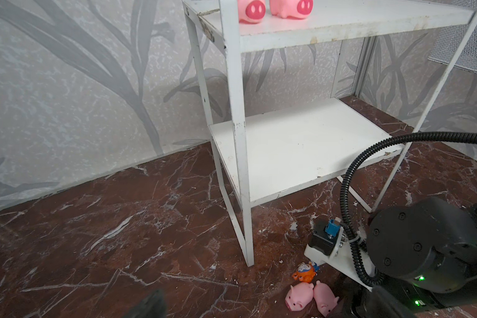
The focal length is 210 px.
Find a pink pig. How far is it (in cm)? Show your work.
Location: (298, 298)
Endpoints: (286, 295), (312, 298)
Span in pixels = √((312 - 286)² + (298 - 295)²) = 26 px
Physical span ≈ 4.0 cm
Depth = focal length × physical span / span in pixels = 210 × 4.0 / 26 = 32.3 cm
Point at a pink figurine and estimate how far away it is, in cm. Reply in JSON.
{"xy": [325, 298], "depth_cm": 33.8}
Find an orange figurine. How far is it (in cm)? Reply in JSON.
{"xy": [304, 274], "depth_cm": 34.8}
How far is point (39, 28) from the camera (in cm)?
38.0
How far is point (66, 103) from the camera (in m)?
0.456
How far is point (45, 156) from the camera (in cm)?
48.8
